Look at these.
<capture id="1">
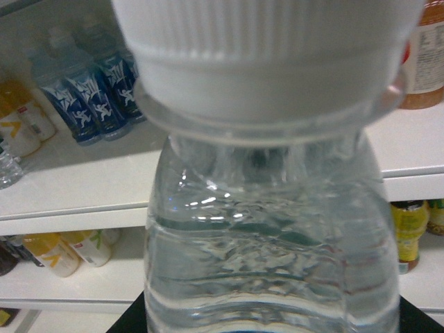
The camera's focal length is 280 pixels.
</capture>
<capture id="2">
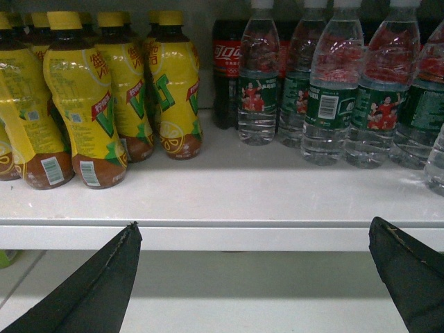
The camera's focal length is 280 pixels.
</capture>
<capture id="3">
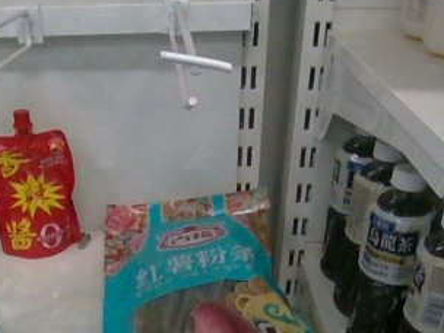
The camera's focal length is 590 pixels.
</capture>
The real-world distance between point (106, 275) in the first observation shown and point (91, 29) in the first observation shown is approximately 575 mm.
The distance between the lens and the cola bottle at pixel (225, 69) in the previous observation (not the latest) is 471 mm.
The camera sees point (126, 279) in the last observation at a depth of 603 mm.
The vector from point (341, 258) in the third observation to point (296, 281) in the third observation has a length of 113 mm.
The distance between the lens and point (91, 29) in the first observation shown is 556 mm.
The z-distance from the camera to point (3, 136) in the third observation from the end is 610 mm.
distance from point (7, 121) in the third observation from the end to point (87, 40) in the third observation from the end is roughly 263 mm
